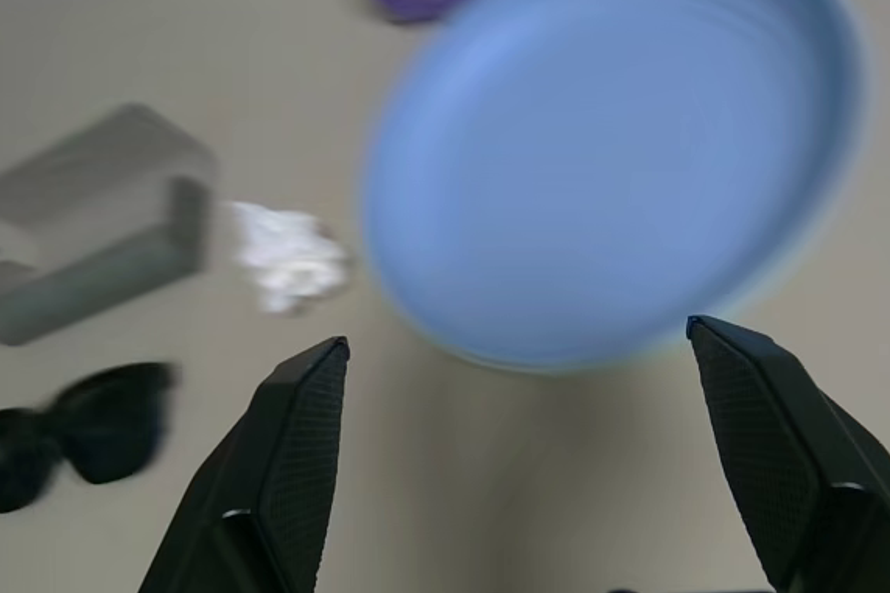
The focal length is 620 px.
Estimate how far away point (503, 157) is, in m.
0.276
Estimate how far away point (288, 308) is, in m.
0.299
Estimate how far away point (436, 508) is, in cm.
23.7
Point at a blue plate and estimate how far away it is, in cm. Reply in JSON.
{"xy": [627, 123], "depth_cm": 25.6}
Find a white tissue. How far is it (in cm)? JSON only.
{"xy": [296, 265], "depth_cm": 28.3}
